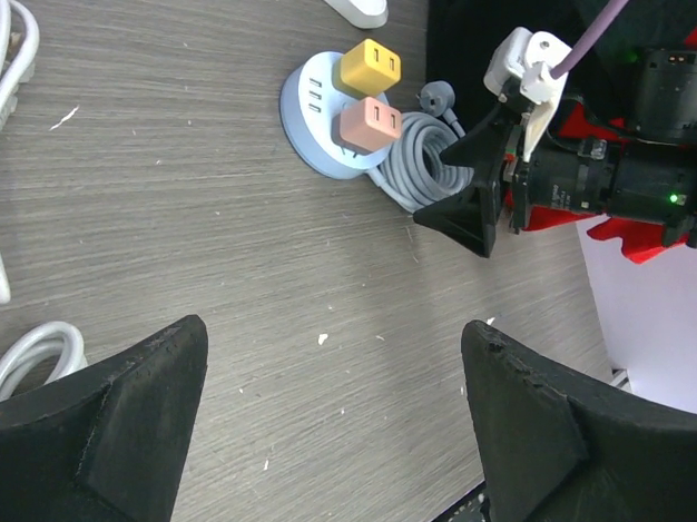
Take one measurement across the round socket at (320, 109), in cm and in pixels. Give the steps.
Actual size: about 10.2 cm
Opposite edges: (300, 66), (353, 178)
Apparent size = sqrt((353 - 300)^2 + (178 - 66)^2) = 124 px
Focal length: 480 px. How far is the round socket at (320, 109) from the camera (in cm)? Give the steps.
Depth = focal length * actual size / apparent size = 480 * 10.2 / 124 = 39.5 cm
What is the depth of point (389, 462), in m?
0.421
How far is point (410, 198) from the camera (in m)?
0.461
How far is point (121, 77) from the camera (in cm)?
33.0
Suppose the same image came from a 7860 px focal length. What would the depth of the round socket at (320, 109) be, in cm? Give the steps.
Depth = focal length * actual size / apparent size = 7860 * 10.2 / 124 = 646.5 cm
